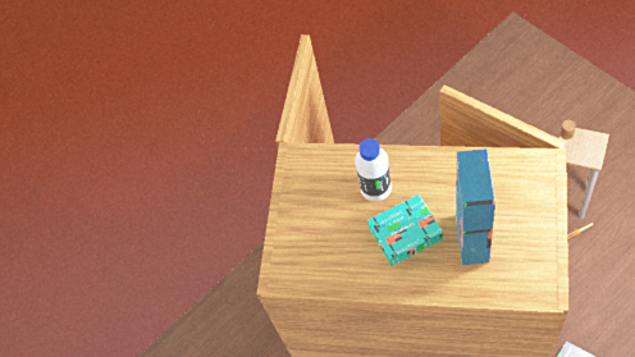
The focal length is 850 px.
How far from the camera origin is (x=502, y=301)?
119.5 centimetres

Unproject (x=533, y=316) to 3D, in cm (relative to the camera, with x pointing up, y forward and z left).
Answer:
(-19.8, 120.1, -31.0)

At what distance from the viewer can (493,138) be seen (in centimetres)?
140.0

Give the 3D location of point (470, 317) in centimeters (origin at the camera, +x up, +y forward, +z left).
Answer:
(-20.5, 123.3, -22.5)

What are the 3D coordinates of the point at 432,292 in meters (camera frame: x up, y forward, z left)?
(-0.165, 1.216, -0.166)

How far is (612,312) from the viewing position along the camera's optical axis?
5.566 ft

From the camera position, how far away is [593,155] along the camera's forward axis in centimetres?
163.1

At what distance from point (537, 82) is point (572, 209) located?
1.112 feet

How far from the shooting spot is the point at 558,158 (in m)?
1.293

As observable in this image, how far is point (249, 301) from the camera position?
5.974 feet

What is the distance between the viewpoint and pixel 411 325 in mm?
1291

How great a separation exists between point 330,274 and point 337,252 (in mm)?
36

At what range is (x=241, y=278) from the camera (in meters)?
1.850

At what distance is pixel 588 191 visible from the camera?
5.582 feet
